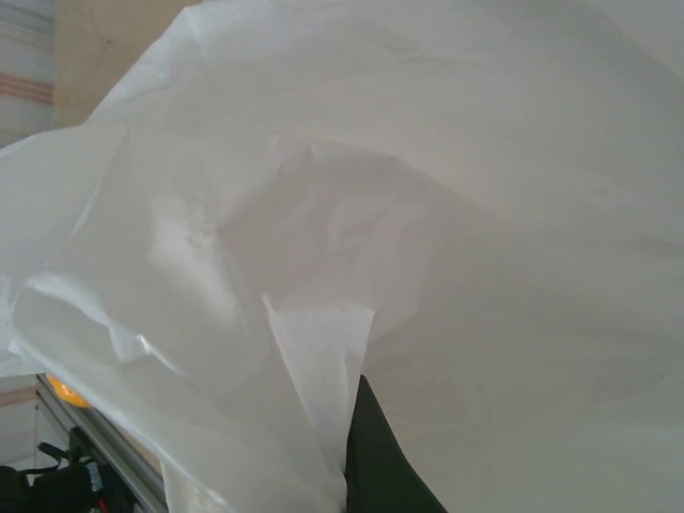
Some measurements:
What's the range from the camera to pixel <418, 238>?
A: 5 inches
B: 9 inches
B
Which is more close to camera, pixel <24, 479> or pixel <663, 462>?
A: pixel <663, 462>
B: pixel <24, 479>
A
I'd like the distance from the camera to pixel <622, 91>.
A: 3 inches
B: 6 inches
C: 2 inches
B
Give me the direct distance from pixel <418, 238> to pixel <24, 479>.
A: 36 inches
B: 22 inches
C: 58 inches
B
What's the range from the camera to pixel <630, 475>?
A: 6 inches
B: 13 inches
A
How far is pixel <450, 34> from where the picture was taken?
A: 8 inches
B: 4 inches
A
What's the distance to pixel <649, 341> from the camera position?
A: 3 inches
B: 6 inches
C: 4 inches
B
